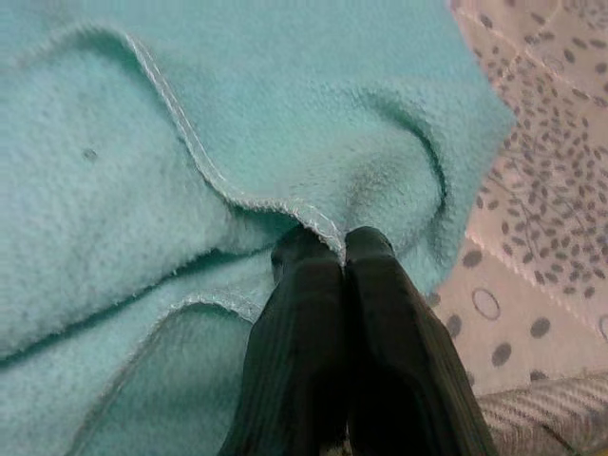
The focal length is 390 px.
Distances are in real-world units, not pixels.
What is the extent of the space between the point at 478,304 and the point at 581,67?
0.13 metres

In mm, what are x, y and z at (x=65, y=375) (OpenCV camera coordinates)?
(-48, 30, 77)

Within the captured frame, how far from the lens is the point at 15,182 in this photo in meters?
0.08

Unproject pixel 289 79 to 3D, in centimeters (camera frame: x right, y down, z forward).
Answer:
(-0.5, -4.6, 12.1)

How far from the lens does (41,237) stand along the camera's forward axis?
0.07m

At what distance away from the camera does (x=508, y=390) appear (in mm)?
113

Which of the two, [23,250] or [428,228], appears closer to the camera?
[23,250]

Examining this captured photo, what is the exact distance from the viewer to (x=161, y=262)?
3.22 inches

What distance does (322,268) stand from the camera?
72 millimetres

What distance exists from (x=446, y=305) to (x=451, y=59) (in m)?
0.10

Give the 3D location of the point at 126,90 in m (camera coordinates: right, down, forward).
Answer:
(-0.044, -0.033, 0.094)

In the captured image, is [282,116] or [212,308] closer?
[212,308]

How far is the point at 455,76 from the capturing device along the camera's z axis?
5.93 inches

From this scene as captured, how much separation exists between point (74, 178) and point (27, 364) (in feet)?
0.12

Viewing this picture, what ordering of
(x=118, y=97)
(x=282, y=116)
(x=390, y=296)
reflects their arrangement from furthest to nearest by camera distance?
(x=282, y=116)
(x=118, y=97)
(x=390, y=296)

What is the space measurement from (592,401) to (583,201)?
0.07 meters

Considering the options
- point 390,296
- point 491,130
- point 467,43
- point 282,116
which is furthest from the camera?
point 467,43

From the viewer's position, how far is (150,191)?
0.275 feet

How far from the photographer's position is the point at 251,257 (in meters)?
0.10

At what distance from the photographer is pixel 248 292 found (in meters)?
0.09

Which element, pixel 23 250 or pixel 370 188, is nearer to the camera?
pixel 23 250
